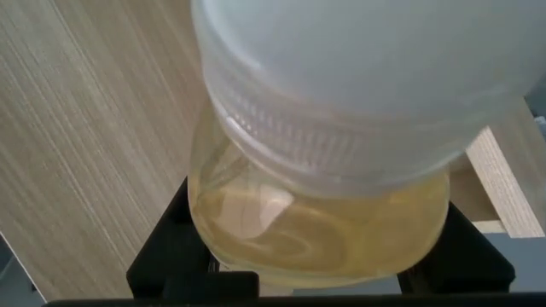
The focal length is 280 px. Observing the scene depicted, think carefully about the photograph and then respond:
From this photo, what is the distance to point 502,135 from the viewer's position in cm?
23.2

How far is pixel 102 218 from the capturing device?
0.982 ft

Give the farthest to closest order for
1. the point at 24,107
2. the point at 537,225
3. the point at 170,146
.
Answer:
the point at 170,146 → the point at 24,107 → the point at 537,225

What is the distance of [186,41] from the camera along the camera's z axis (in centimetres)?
41.7

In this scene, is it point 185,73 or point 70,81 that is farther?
point 185,73

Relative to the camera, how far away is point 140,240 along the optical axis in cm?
31.5

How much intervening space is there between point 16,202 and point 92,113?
0.371ft

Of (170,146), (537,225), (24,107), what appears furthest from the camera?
(170,146)

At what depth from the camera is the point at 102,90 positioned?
330 millimetres

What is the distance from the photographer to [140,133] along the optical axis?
0.34m

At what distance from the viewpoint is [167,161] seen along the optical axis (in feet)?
1.16

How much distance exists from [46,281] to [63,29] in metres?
0.27

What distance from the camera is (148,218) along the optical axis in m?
0.33

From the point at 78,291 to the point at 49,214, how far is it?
0.08 m

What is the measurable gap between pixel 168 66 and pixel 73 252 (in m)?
0.26

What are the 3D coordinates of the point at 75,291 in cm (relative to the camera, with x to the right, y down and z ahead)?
(-19.4, 13.7, 27.3)

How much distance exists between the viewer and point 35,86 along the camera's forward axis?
11.47 inches

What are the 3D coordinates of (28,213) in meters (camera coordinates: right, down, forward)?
(-0.234, 0.059, 0.265)

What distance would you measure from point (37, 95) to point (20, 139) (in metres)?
0.05

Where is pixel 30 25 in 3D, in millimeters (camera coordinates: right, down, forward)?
(-264, -139, 302)

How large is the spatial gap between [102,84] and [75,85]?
0.03 m

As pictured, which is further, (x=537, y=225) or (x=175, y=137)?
(x=175, y=137)

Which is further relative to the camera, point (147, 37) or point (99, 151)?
point (147, 37)
